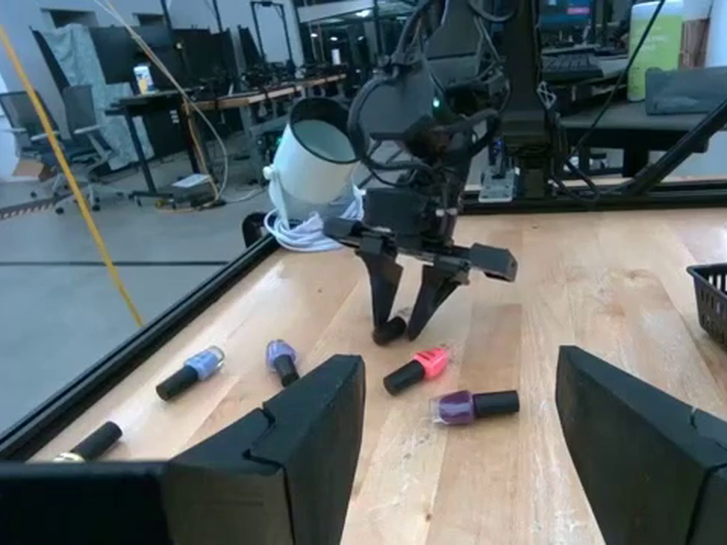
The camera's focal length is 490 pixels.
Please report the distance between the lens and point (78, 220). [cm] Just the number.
444
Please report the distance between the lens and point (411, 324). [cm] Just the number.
45
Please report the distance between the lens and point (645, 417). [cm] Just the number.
7
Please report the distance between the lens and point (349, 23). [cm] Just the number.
386
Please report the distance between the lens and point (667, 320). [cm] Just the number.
41
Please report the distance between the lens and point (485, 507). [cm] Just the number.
28
